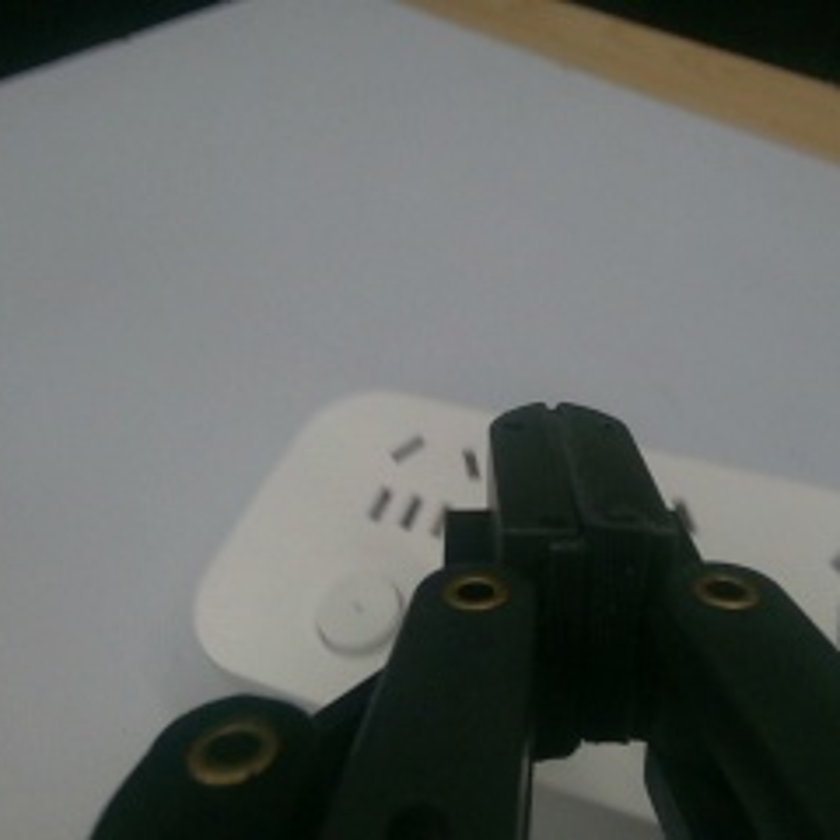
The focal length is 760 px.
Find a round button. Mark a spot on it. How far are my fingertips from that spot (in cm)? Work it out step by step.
Where the fingertips would meet: pixel (528, 463), depth: about 11.2 cm
Round button: pixel (358, 617), depth: about 12.9 cm
Forward = object depth - fingertip depth = 12.9 - 11.2 = 1.7 cm
Right of the fingertips: about -2.7 cm
Down from the fingertips: about 2.7 cm
Straight-line distance = sqrt(forward^2 + right^2 + down^2) = sqrt(1.7^2 + (-2.7)^2 + 2.7^2) = 4.2 cm
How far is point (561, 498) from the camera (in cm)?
7.8
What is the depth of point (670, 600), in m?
0.068
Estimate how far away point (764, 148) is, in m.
0.289
